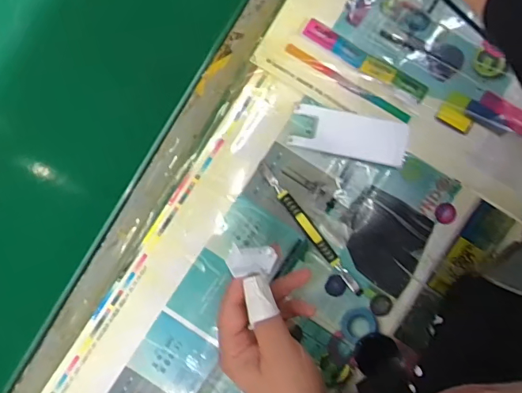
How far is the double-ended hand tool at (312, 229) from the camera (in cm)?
41.9
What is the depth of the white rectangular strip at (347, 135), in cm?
41.9
